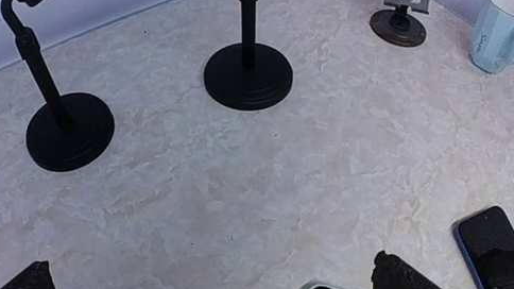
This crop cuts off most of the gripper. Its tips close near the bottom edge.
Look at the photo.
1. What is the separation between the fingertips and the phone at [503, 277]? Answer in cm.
34.8 cm
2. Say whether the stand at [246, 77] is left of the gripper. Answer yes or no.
no
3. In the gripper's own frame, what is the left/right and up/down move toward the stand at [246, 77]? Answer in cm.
right: 4.6 cm, down: 9.0 cm
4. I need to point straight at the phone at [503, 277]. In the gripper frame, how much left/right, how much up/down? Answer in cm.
right: 28.4 cm, down: 18.0 cm
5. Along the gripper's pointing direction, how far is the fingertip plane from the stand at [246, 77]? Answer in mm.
359 mm
